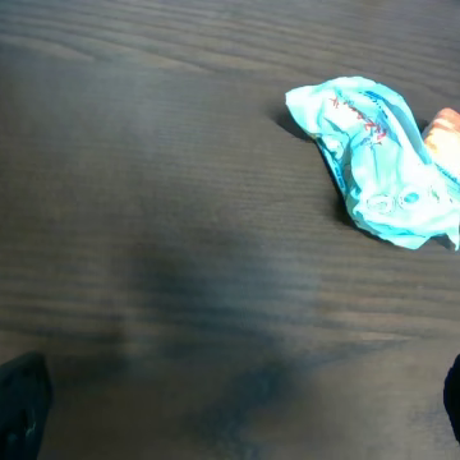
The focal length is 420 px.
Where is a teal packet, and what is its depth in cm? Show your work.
Location: (349, 110)
Opposite edges: (332, 81), (426, 241)
Span in pixels = sqrt((426 - 332)**2 + (241 - 81)**2) = 186 px
Actual span ~ 10.2 cm
Depth = focal length * actual span / span in pixels = 420 * 10.2 / 186 = 23.0 cm
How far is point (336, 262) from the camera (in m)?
0.22
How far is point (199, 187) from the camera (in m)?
0.23
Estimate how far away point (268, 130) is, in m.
0.26
